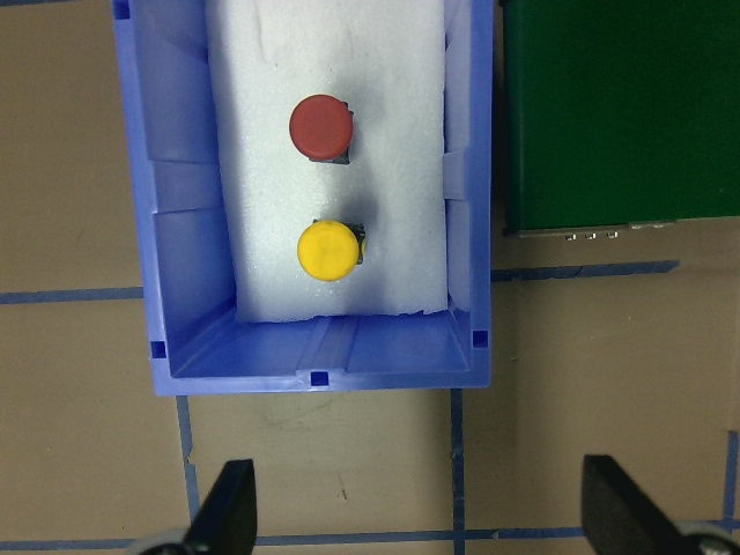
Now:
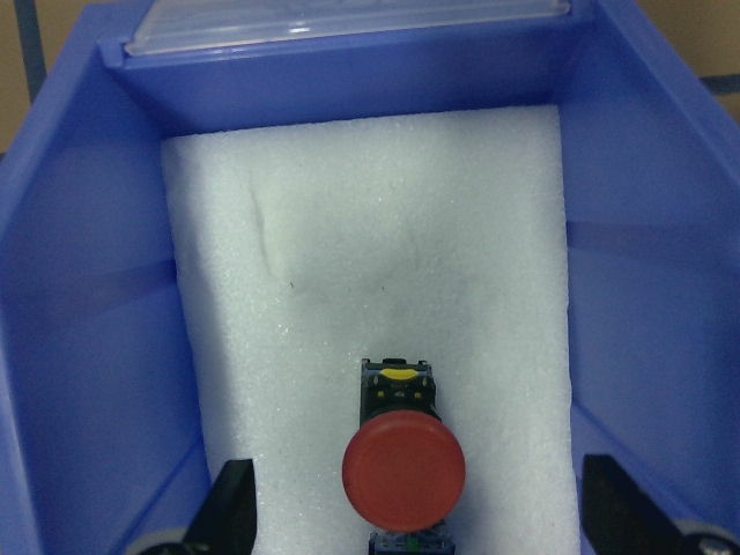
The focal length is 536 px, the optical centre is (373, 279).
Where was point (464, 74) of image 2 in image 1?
out of view
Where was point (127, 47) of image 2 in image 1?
out of view
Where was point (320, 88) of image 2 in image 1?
out of view
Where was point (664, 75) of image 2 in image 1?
out of view
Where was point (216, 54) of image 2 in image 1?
out of view
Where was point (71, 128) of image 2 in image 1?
out of view
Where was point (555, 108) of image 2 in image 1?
out of view
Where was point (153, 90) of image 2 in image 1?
out of view
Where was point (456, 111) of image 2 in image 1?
out of view
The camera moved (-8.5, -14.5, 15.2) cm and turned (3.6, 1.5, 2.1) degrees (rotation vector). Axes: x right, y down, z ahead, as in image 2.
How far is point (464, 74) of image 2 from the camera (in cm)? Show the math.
Same point in image 1: out of view, so can't triangulate
Estimated depth ≈ 20.7 cm
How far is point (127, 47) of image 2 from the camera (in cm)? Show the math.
Same point in image 1: out of view, so can't triangulate
Estimated depth ≈ 18.7 cm
